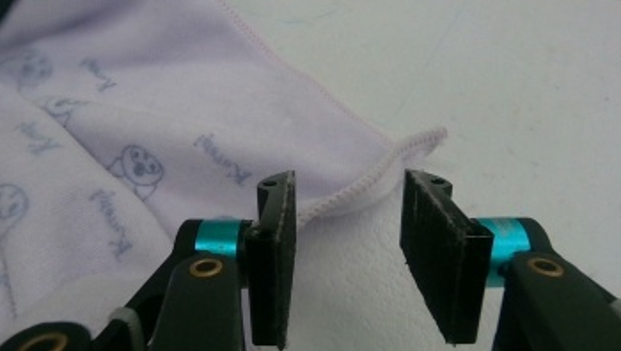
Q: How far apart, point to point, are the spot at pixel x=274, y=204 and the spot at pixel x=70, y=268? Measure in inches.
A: About 3.2 inches apart.
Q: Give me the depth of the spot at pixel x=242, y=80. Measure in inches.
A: The camera is 8.0 inches from the spot at pixel x=242, y=80.
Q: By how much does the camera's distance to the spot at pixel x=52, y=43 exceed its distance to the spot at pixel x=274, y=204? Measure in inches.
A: Close to 5.1 inches.
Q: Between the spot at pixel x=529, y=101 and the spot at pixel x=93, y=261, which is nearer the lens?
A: I'd say the spot at pixel x=93, y=261.
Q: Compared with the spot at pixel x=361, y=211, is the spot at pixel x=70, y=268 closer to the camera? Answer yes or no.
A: yes
